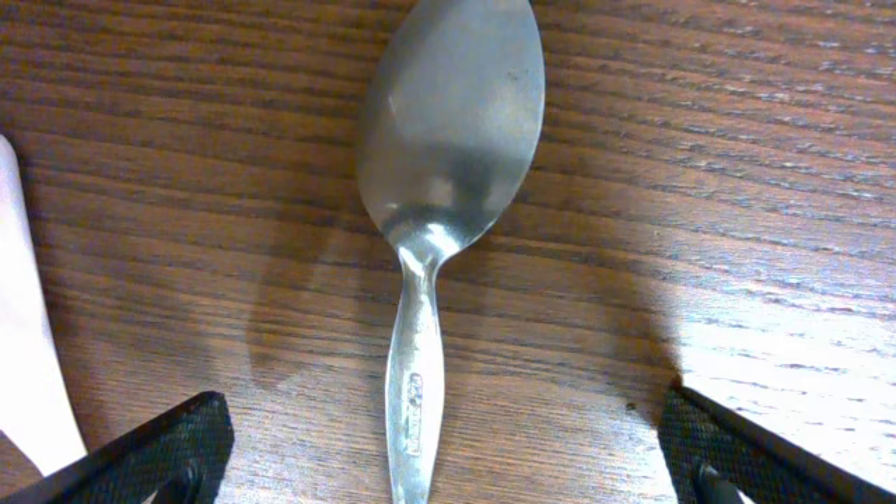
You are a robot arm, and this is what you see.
the pale pink knife seen at x=38, y=426 left/right of gripper: Left.
tool tip to the shiny metal spoon seen at x=452, y=112: 2.4 in.
the pale pink knife seen at x=38, y=426 approach depth from fingertips: 0.4 in.
the pale pink knife seen at x=38, y=426 vertical misalignment, end effector frame: Down 0.6 in.
